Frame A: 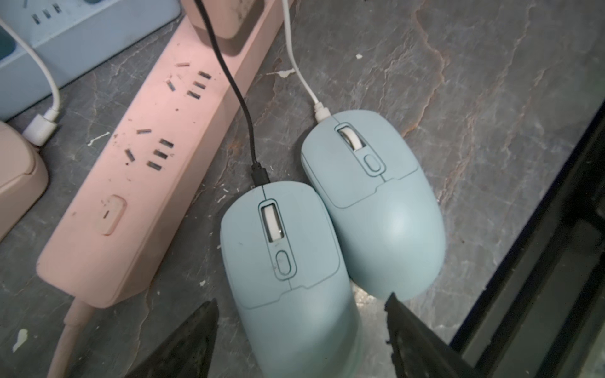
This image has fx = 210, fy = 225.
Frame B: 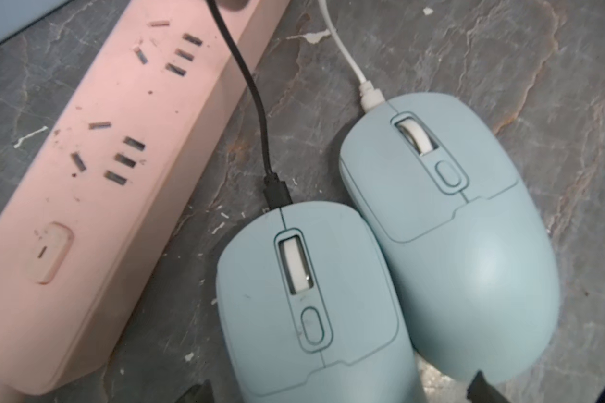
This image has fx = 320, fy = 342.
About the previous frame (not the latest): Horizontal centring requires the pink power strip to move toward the right.
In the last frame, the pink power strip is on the left.
